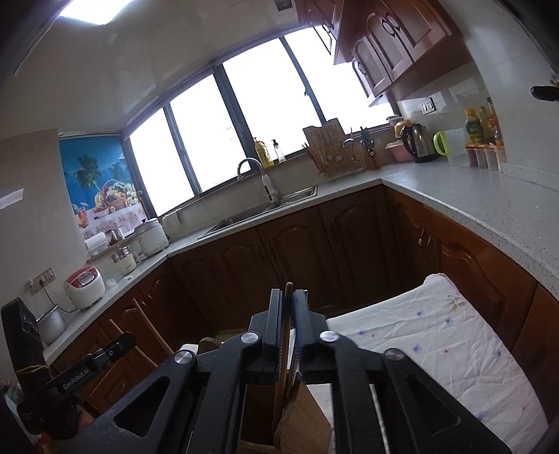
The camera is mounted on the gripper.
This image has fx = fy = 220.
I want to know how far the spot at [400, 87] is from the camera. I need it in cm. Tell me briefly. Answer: 87.5 cm.
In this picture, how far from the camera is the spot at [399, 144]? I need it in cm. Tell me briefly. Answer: Depth: 111.5 cm.
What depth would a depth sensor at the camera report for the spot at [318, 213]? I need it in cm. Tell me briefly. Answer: 109.6 cm from the camera.
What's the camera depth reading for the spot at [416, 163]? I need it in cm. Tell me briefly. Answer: Depth: 98.3 cm.
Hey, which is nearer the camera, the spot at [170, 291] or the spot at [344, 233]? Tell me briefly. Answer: The spot at [344, 233], it seems.
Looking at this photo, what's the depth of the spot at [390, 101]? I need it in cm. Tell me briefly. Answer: Around 133.3 cm.
